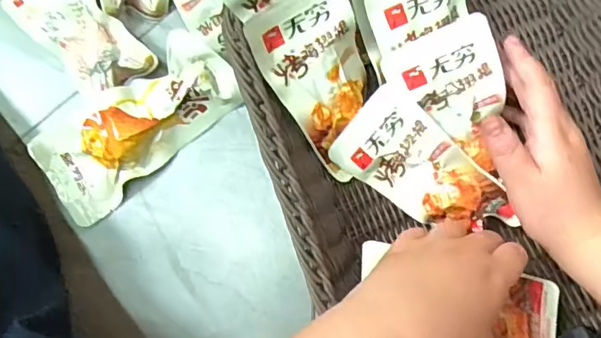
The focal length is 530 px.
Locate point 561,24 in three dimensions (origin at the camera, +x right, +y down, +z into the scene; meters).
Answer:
(0.211, -0.117, 0.427)

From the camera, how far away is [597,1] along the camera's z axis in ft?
1.307

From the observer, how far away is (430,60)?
0.368m

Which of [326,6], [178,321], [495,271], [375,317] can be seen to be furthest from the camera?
[178,321]

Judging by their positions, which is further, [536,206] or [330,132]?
[330,132]

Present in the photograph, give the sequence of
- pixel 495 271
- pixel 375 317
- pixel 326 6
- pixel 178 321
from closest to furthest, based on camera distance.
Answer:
pixel 375 317 < pixel 495 271 < pixel 326 6 < pixel 178 321

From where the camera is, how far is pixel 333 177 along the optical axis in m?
0.417

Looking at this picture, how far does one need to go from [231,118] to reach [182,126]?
0.041 m

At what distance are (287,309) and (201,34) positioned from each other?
0.232 meters

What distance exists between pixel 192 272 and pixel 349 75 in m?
0.202

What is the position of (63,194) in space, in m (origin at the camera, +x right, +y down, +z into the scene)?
(-0.195, 0.021, 0.436)

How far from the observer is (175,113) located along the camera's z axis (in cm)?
42.7

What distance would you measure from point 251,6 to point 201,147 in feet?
0.423

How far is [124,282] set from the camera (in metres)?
0.429

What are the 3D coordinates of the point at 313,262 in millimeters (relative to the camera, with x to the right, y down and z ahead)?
(9, 63, 353)

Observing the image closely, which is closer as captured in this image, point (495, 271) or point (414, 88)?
point (495, 271)

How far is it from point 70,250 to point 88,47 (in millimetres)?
168

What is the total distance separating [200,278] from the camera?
0.429 meters

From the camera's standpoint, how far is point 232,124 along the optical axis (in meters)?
0.439

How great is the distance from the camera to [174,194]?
441 millimetres

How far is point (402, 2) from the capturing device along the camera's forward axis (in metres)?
0.365

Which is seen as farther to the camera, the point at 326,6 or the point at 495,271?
the point at 326,6

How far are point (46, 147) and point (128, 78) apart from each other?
0.088 m
